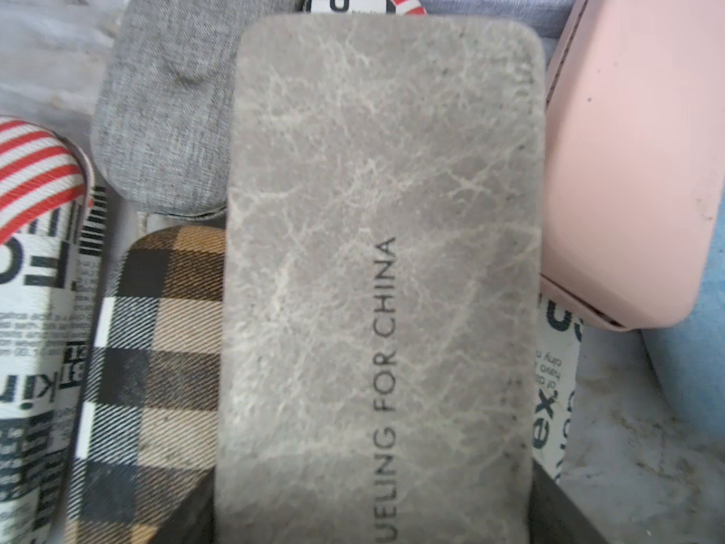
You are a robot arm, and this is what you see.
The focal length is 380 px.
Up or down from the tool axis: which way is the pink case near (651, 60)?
up
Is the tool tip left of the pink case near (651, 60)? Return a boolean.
True
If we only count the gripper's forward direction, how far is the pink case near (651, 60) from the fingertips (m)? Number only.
0.092
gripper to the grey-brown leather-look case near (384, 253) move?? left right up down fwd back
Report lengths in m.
0.001 right / 0.057 up / 0.002 forward
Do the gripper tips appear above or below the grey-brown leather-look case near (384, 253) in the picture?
Below
